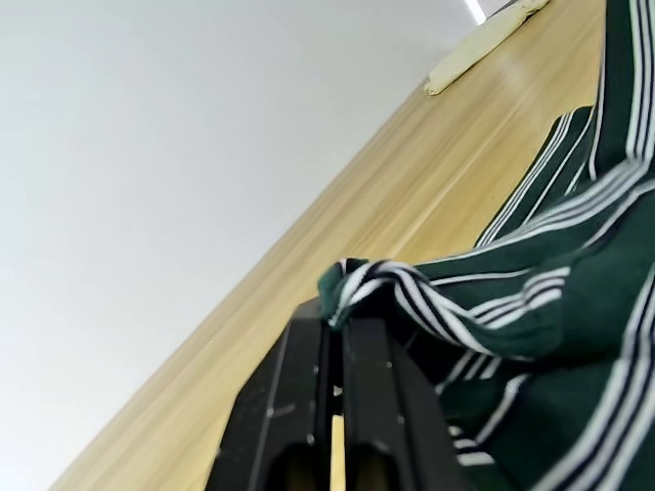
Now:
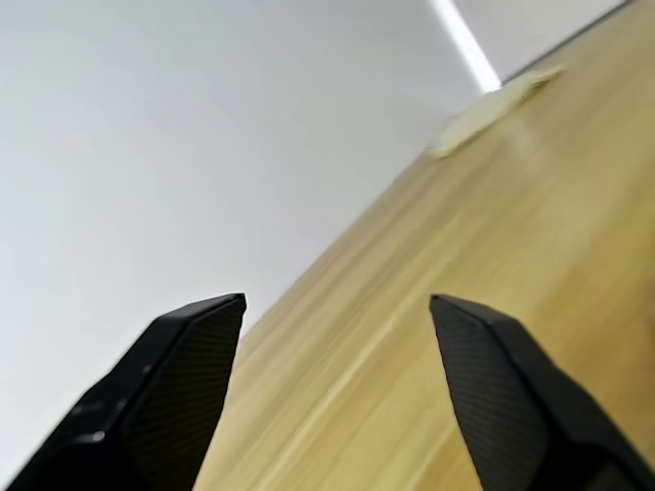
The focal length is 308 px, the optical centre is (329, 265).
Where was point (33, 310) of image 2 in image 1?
[14, 267]
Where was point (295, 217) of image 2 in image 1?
[278, 163]
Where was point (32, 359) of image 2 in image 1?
[20, 316]
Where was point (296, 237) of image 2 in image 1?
[280, 185]
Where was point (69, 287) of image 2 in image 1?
[48, 242]
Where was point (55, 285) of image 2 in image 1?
[34, 240]
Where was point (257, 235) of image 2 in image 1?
[240, 183]
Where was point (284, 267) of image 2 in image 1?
[270, 216]
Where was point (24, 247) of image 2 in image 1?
out of view
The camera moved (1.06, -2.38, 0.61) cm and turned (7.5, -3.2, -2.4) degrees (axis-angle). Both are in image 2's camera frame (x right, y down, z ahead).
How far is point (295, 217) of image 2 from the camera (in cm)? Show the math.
Match in image 1: (278, 163)
Lens distortion: small
Without the rotation = (278, 163) rotated by (-7.5, 3.2, 2.4) degrees = (300, 205)
Parallax in y = 205 - 217 = -12 px
Pixels from centre = 205 - 265 = -60 px
Depth = (focal length * move down - pixels from centre * move ahead) / parallax = (308 * (-2.38) - (-60) * 0.61) / (-12) = (-733.04 - (-36.6)) / (-12) = -696.44 / (-12) = 58.0 cm
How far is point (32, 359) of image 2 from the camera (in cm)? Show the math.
Match in image 1: (20, 316)
Lens distortion: small
Without the rotation = (20, 316) rotated by (-7.5, 3.2, 2.4) degrees = (42, 342)
Parallax in y = 342 - 359 = -17 px
Pixels from centre = 342 - 265 = 77 px
Depth = (focal length * move down - pixels from centre * move ahead) / parallax = (308 * (-2.38) - 77 * 0.61) / (-17) = (-733.04 - 46.97) / (-17) = -780.01 / (-17) = 45.9 cm
